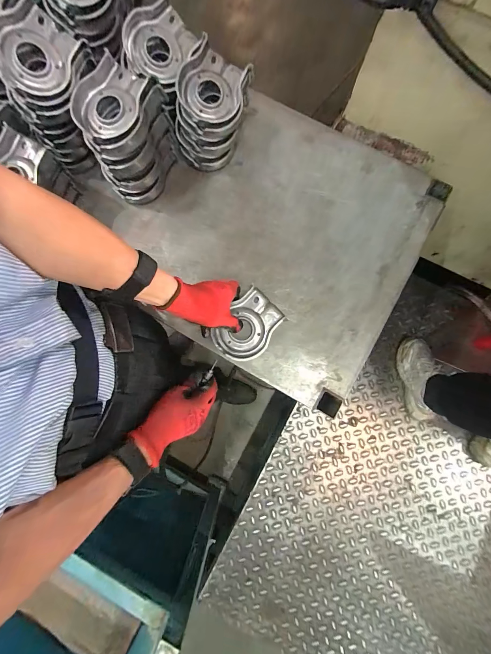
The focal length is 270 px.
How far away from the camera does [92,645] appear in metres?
0.937

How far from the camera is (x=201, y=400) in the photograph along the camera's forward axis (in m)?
0.434

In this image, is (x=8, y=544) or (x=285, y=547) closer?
(x=8, y=544)

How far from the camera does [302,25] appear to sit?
4.641 ft

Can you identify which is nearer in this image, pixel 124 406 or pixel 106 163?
pixel 124 406

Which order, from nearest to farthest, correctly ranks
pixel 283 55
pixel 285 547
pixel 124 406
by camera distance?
pixel 124 406
pixel 285 547
pixel 283 55

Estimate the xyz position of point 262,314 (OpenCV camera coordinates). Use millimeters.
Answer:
(31, -23, 491)

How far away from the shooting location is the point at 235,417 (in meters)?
1.223

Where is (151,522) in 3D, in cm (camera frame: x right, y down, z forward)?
(-27.3, 56.5, 79.5)

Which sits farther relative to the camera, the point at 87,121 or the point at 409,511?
the point at 409,511

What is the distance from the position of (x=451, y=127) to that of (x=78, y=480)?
31.44 inches

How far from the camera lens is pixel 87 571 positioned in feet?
1.789

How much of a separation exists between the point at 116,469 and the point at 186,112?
545 millimetres

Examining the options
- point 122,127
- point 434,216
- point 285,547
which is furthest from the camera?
point 285,547

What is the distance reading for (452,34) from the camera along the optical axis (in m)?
0.379

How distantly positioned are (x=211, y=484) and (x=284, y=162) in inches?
45.09

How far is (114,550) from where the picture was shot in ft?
2.059

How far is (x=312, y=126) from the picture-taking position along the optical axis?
55.2 centimetres

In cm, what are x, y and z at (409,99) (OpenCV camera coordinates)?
(29.0, -40.3, 48.6)

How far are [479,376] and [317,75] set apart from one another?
5.675ft

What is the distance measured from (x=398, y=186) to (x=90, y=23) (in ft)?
1.922

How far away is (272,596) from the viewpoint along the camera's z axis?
817mm

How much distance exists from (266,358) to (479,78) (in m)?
0.534
